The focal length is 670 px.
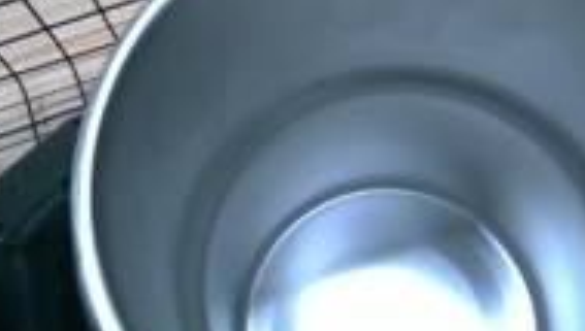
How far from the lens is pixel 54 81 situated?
0.571 ft

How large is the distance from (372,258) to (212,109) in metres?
0.059

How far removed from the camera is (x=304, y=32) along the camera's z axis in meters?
0.094

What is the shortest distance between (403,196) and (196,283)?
5.3cm

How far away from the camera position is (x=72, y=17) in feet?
0.546

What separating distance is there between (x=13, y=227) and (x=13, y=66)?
12.1cm

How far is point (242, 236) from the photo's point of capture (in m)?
0.113

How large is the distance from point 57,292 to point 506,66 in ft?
0.219

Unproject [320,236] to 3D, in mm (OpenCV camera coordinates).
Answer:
(6, 14, 134)

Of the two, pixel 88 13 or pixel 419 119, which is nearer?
pixel 419 119

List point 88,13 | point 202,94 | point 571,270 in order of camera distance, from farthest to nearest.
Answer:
point 88,13 > point 571,270 > point 202,94

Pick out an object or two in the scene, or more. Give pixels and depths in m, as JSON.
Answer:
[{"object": "steel cup", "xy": [434, 190], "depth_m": 0.130}]

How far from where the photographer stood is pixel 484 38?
9.5 cm

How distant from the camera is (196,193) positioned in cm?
9.3

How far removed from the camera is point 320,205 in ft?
0.432

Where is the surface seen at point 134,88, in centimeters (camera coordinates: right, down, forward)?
(-1.6, -0.8, 7.2)

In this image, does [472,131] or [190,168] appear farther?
[472,131]

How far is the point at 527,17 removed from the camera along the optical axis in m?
0.089
